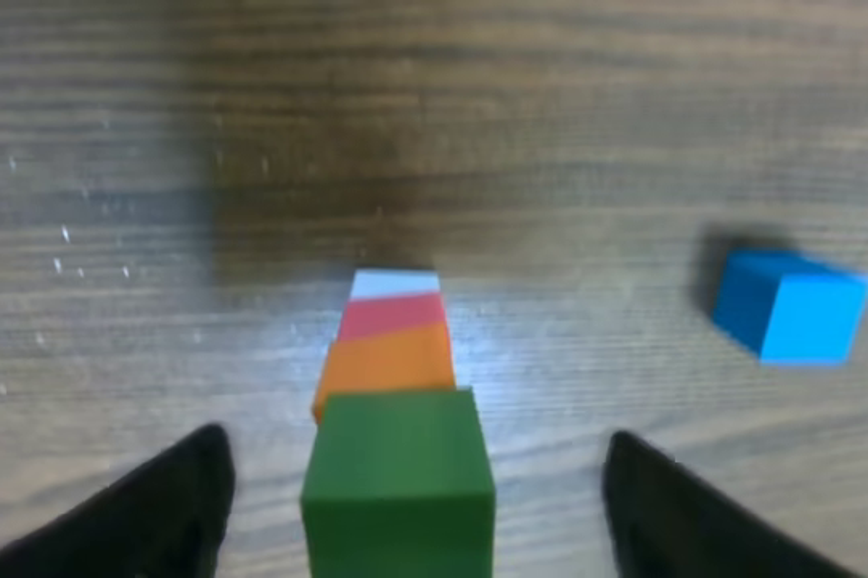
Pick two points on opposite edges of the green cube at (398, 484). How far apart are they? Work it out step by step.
Real span ≈ 2.4 cm
Edge pixels: (304, 484), (492, 484)
Span in the image = 492 - 304 = 188 px
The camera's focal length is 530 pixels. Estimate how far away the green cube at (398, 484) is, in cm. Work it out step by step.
Depth = focal length × real span / span in the image = 530 × 2.4 / 188 = 6.8 cm
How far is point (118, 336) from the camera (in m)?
0.172
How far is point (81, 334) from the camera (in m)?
0.171
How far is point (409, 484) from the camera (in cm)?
6.8
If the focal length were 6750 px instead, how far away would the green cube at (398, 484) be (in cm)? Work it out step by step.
Depth = focal length × real span / span in the image = 6750 × 2.4 / 188 = 86.2 cm
